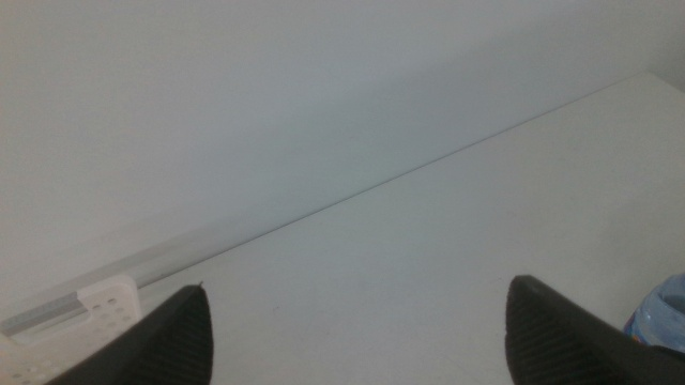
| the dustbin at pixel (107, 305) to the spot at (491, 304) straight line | 0.431 meters |
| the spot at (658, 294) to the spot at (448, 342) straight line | 0.220 meters |
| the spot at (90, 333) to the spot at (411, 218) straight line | 0.425 meters |
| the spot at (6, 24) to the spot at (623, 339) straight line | 0.468 meters |
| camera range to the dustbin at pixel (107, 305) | 0.495 meters |
